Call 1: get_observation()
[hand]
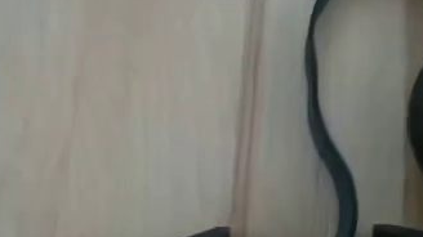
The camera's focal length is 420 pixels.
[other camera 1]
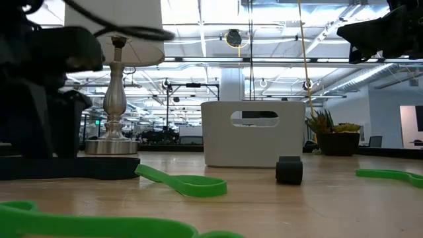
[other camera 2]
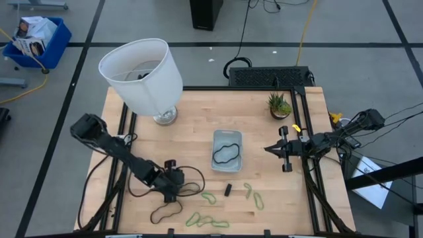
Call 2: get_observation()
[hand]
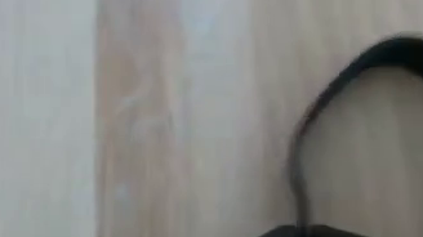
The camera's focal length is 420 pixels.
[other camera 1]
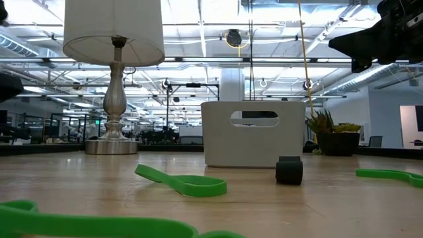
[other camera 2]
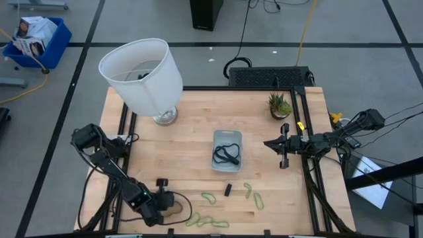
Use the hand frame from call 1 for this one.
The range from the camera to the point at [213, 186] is 4.6 inches.
